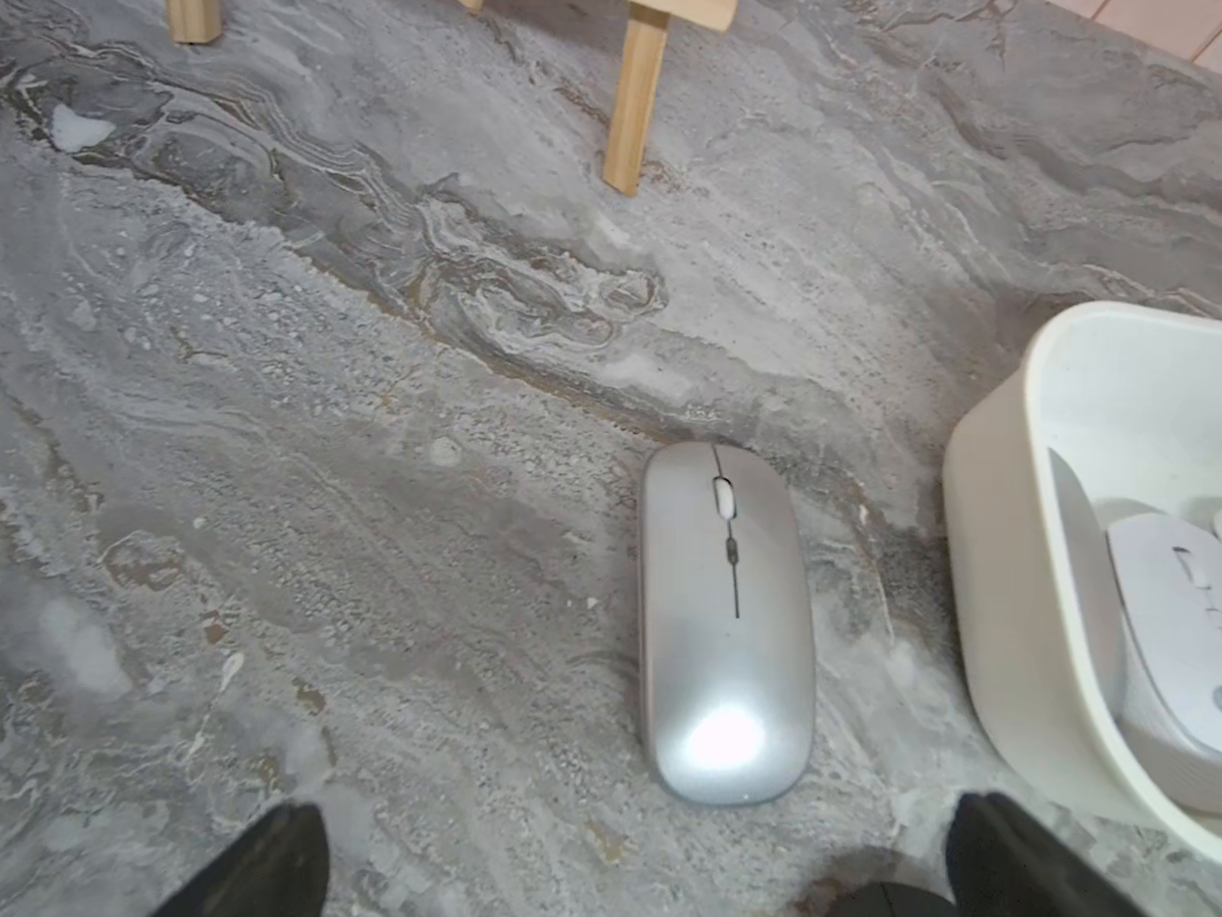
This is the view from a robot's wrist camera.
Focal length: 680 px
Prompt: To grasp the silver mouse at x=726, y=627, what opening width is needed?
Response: About 5 cm

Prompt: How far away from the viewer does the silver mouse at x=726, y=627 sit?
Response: About 20 cm

